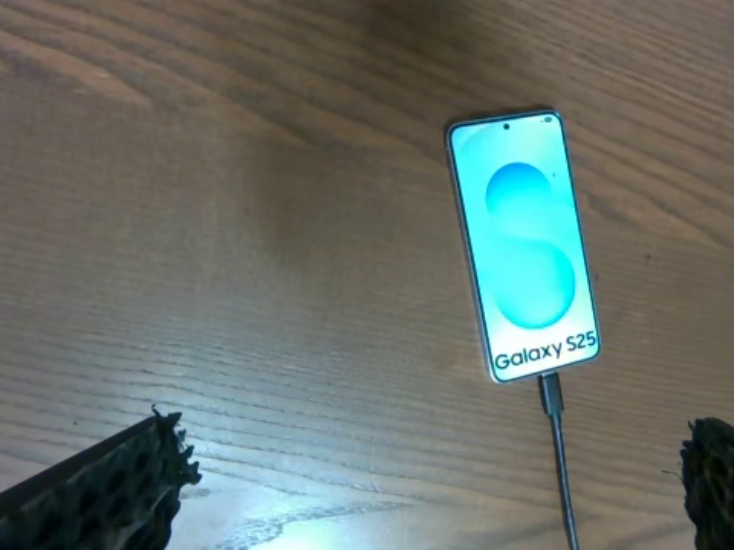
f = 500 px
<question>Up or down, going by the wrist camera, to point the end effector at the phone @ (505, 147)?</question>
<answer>I'd say up.</answer>
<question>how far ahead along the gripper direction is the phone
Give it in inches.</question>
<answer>Still 8.1 inches.</answer>
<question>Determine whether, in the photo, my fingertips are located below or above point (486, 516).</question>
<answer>In the photo, the fingertips are above point (486, 516).</answer>
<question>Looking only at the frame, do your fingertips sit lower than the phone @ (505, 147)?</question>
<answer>Yes.</answer>
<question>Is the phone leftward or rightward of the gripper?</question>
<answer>Hmm, right.</answer>
